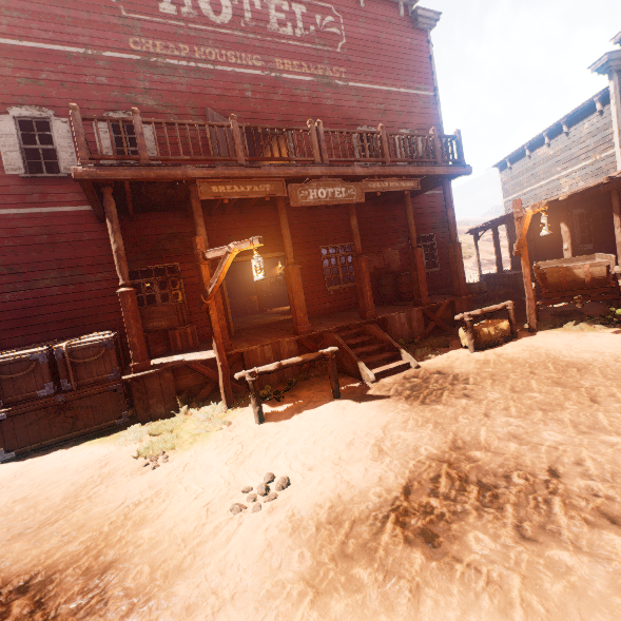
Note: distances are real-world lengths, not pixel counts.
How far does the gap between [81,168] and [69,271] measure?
12.0 ft

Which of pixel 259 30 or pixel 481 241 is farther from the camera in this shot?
pixel 481 241

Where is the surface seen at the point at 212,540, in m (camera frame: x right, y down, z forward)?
(-0.91, 2.12, 3.13)

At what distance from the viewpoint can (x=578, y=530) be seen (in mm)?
2624

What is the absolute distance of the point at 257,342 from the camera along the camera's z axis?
315 inches

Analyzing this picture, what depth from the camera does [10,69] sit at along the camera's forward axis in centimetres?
788

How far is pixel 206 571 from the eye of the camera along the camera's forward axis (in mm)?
2769

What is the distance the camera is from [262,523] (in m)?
3.26

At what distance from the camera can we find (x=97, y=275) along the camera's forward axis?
8687mm

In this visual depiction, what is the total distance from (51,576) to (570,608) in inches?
159

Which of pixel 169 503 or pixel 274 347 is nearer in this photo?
pixel 169 503

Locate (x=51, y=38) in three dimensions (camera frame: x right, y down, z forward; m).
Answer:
(-6.48, -6.79, 8.23)

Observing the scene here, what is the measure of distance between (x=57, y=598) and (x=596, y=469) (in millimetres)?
4874

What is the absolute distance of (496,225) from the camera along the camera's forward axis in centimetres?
1699

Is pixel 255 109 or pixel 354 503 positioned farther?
pixel 255 109

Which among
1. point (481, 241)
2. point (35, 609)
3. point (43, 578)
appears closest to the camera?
point (35, 609)

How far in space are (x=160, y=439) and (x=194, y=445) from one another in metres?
0.63

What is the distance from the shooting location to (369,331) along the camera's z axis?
8500mm

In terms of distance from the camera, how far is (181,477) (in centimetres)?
432

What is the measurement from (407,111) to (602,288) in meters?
9.34

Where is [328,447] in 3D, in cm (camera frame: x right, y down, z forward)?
(23, 181, 448)

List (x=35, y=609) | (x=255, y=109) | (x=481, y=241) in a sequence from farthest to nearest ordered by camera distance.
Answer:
(x=481, y=241) → (x=255, y=109) → (x=35, y=609)

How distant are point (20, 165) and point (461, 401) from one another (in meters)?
10.8
